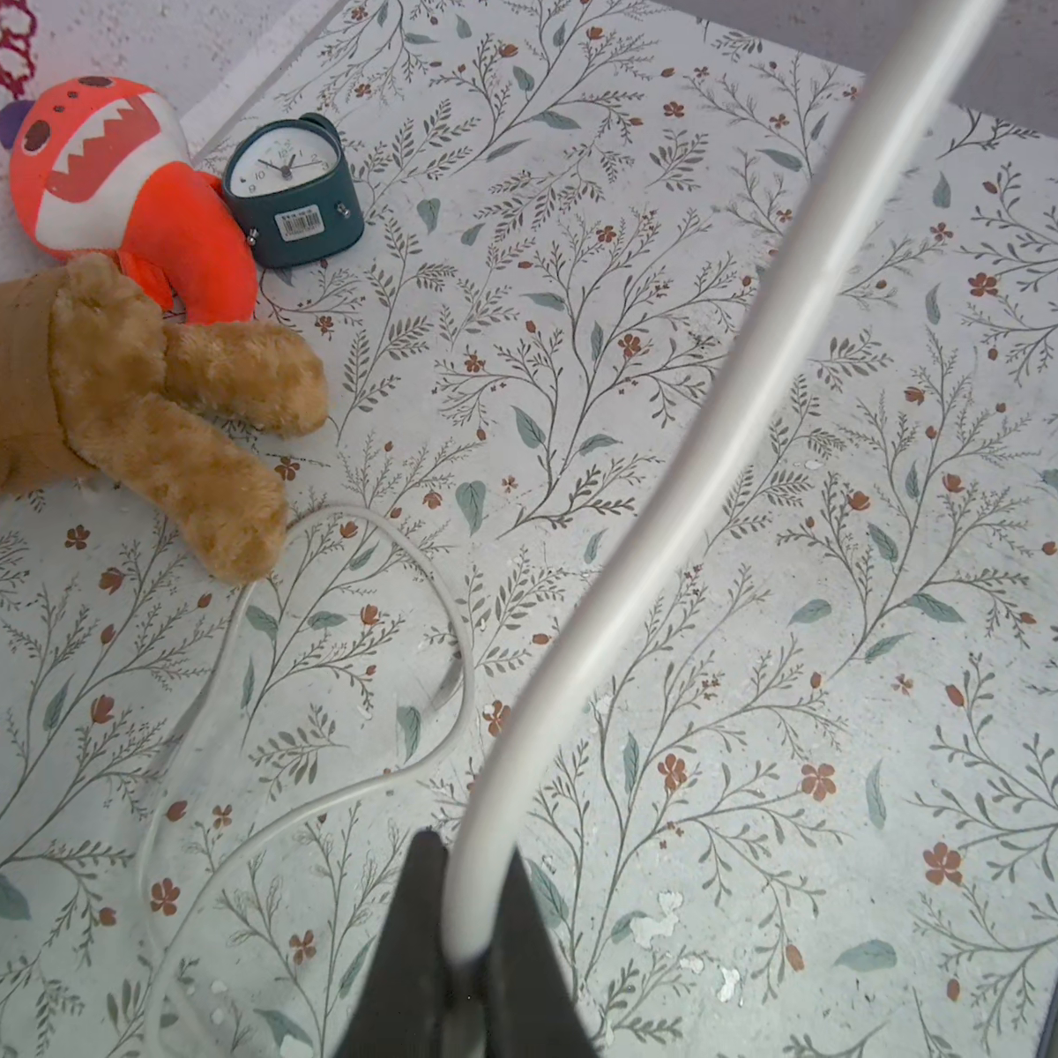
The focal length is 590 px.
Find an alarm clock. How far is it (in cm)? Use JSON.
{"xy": [291, 200], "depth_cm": 39.7}
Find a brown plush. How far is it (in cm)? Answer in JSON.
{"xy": [9, 387], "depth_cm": 30.4}
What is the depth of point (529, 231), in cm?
43.4
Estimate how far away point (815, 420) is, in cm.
37.2
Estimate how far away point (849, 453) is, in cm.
36.3
